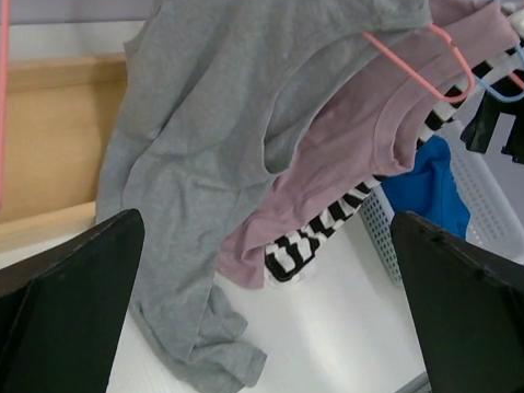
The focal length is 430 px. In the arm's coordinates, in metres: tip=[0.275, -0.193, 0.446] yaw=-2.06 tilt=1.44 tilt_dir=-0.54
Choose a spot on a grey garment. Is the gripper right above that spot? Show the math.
Grey garment: at (251, 39)
Spot straight below the gripper: (126, 367)
Gap right in the picture ~ 0.036 m
Gap up in the picture ~ 0.265 m
Picture right, in the arm's axes = (cos(yaw), sin(yaw)) = (cos(-2.06), sin(-2.06)) = (-0.470, -0.883)
Picture up, in the arm's axes = (-sin(yaw), cos(yaw)) = (0.883, -0.470)
Move = gap right * picture right + gap up * picture up = 0.036 * (-0.470, -0.883) + 0.265 * (0.883, -0.470) = (0.217, -0.156) m
New position = tip + move = (0.275, -0.193) + (0.217, -0.156) = (0.492, -0.349) m
Length of the move = sqrt(0.217**2 + (-0.156)**2) = 0.267 m
Lined up (within 0.02 m)? 0.267 >= 0.02, so no
